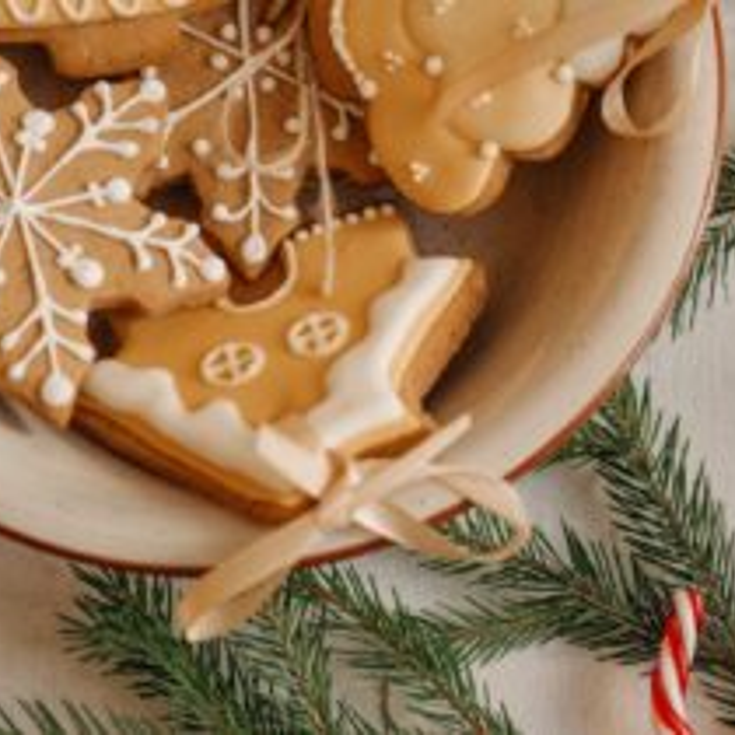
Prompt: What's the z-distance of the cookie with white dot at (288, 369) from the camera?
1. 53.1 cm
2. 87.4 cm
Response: 2.

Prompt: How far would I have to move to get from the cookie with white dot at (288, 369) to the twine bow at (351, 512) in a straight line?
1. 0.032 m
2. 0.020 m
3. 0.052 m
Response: 3.

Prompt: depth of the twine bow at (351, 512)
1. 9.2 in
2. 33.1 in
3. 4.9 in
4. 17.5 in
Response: 2.

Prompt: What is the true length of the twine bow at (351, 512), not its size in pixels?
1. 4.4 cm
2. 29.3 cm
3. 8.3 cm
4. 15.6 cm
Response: 3.

